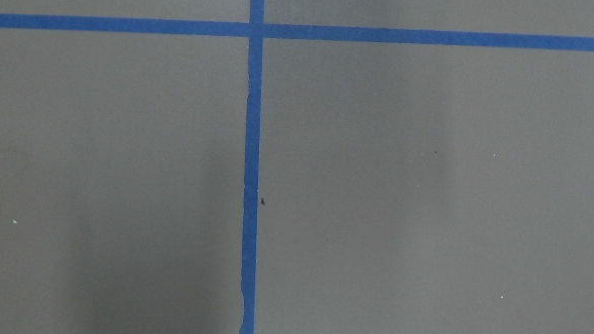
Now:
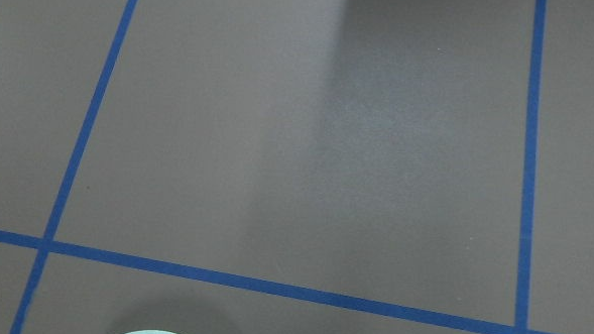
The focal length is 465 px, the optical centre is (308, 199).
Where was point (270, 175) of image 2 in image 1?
out of view
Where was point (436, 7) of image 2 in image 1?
out of view
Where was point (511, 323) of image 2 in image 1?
[251, 22]
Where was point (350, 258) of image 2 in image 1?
out of view
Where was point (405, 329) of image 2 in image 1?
[132, 45]
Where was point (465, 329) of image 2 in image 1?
[199, 35]
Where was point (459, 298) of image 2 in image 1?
[190, 2]
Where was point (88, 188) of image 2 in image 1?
out of view
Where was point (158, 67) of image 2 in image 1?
out of view
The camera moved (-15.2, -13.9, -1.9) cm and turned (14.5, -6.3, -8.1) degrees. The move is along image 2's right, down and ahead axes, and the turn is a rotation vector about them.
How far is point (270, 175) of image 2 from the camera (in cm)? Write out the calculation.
Same point in image 1: out of view, so can't triangulate
Depth ≈ 41.1 cm
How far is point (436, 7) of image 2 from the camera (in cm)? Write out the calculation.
Same point in image 1: out of view, so can't triangulate
Depth ≈ 44.9 cm
